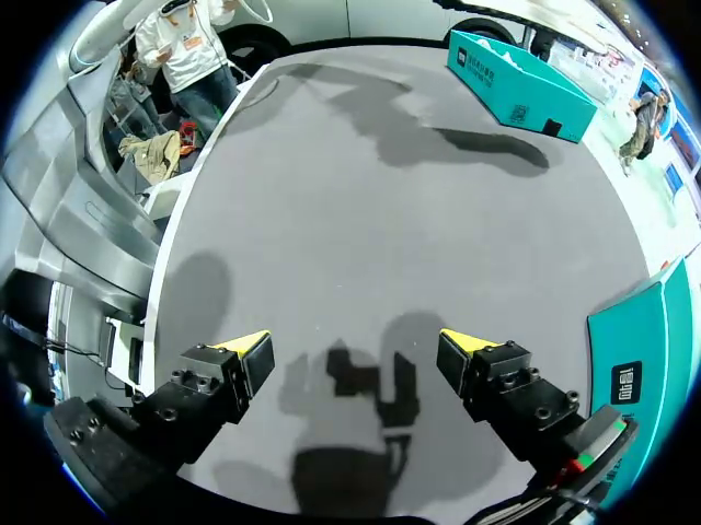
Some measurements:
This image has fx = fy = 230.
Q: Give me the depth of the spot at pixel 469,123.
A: Approx. 0.364 m
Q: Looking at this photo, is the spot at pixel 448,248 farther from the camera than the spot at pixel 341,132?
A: Nope
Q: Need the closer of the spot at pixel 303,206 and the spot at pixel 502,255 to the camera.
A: The spot at pixel 502,255
